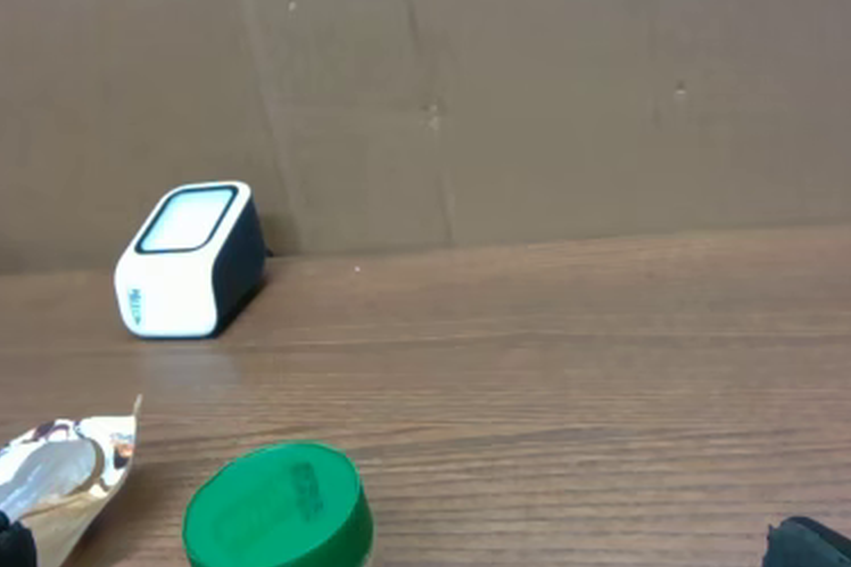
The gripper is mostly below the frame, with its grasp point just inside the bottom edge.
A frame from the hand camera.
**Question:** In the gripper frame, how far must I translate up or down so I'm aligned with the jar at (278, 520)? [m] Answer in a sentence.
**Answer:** The up/down move of the end effector in its own frame that lines it up with the jar at (278, 520) is 0.111 m down.

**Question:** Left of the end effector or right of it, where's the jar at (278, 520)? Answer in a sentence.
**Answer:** Measured against the claw, the jar at (278, 520) lies left.

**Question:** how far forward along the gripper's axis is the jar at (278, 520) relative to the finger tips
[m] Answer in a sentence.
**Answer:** Measured along the approach axis, the fingertips are short of the jar at (278, 520) by 0.127 m.

